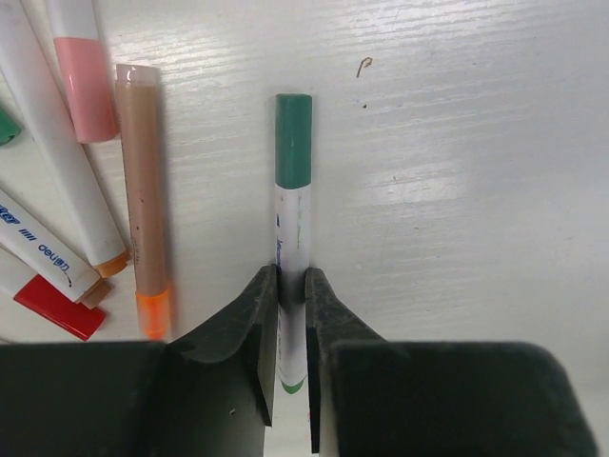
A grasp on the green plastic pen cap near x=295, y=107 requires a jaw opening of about 0.5 inches.
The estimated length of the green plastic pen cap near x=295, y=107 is 1.2 inches.
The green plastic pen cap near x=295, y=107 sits 4.7 inches from the camera.
